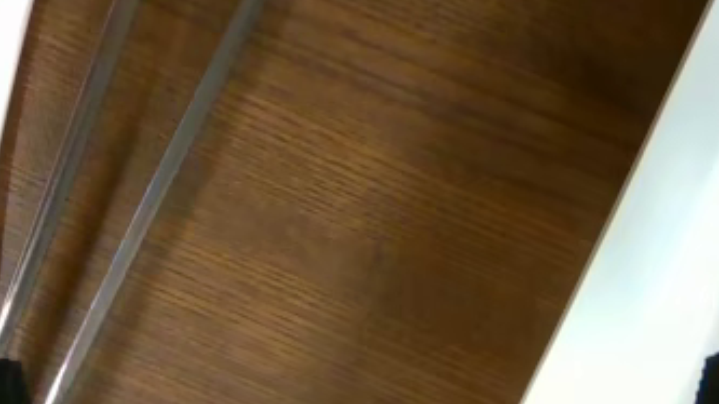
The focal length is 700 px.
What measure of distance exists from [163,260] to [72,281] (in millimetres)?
27

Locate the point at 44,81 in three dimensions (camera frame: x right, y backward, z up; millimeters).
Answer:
(-89, -197, 34)

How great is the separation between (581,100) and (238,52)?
99 millimetres

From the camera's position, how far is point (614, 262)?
15.4 centimetres

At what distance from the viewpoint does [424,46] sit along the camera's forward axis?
0.644ft

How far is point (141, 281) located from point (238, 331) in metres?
0.032

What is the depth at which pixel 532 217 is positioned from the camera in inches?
8.03

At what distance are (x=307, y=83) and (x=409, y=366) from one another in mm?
88

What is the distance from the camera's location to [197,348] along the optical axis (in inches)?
8.26

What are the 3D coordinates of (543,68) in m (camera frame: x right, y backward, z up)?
(0.052, -0.197, 0.038)

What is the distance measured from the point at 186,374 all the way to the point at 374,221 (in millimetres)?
72

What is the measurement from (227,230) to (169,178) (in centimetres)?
2.2

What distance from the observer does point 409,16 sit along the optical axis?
195mm

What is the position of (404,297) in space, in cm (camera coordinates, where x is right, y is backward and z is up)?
(1.3, -20.8, -2.7)

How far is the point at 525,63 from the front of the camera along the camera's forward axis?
19.7 centimetres

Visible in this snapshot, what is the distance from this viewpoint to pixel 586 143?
201 mm

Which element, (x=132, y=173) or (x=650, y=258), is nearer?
(x=650, y=258)

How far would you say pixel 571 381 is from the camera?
6.25 inches

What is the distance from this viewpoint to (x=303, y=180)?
0.663 ft

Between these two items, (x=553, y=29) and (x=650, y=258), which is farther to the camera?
(x=553, y=29)
